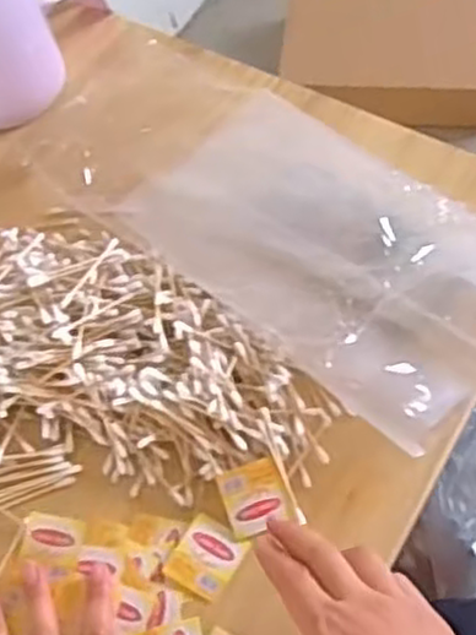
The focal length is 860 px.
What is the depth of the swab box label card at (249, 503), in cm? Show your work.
Endpoints: (238, 467), (263, 531)
Actual size ≈ 4.3 cm
Size in the image = sqrt((263 - 238)^2 + (531 - 467)^2) = 69 px
Depth = focal length * actual size / size in the image = 860 * 4.3 / 69 = 53.6 cm
